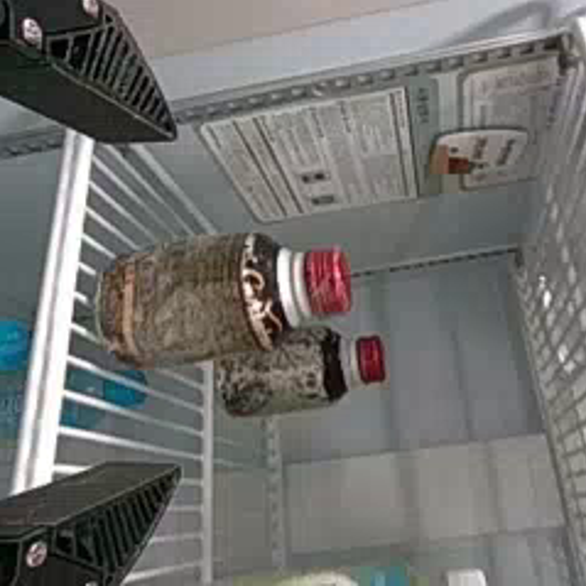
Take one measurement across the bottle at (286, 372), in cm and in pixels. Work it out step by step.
Real size ≈ 12.8 cm
Opposite edges: (216, 384), (383, 356)
Apparent size = sqrt((383 - 216)^2 + (384 - 356)^2) = 169 px
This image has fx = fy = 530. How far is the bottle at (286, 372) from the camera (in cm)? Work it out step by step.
Depth = focal length * real size / apparent size = 530 * 12.8 / 169 = 40.1 cm
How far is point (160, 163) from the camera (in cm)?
38.2
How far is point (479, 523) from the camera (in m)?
0.494
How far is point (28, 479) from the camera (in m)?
0.219
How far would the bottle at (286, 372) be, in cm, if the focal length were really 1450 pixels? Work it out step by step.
Depth = focal length * real size / apparent size = 1450 * 12.8 / 169 = 109.8 cm
